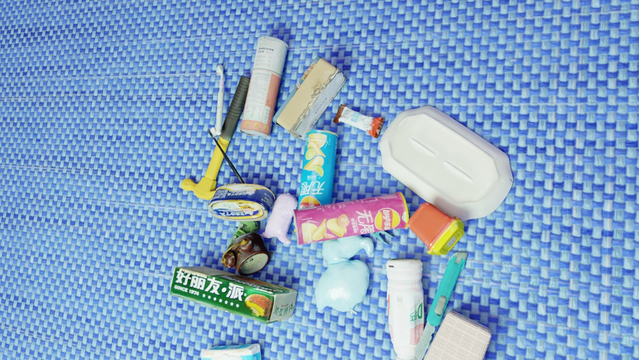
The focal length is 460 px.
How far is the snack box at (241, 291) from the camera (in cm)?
95.0
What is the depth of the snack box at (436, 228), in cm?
84.0
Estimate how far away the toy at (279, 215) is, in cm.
97.6
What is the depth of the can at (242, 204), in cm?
98.8
